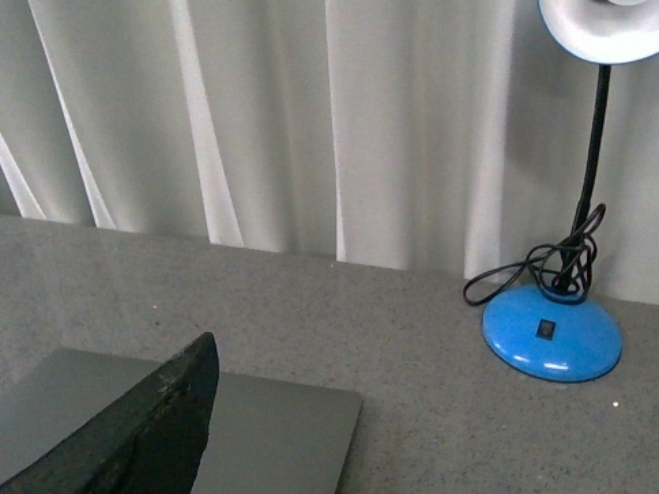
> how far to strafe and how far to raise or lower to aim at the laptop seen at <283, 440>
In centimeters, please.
9.1 centimetres to the left and 29.5 centimetres down should do it.
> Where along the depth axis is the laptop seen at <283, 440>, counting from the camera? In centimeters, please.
The laptop seen at <283, 440> sits about 43.3 centimetres away.
